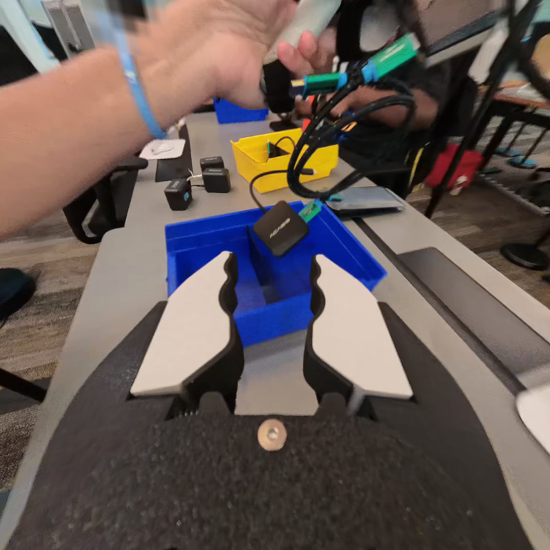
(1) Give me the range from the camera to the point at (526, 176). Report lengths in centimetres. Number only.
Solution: 225.9
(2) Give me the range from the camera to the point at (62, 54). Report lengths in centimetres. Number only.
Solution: 128.6
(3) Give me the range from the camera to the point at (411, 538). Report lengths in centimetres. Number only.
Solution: 3.7
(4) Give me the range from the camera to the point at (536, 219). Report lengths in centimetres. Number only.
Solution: 176.8
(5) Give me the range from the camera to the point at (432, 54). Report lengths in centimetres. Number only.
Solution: 14.7
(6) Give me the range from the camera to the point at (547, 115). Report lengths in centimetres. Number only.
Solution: 168.0
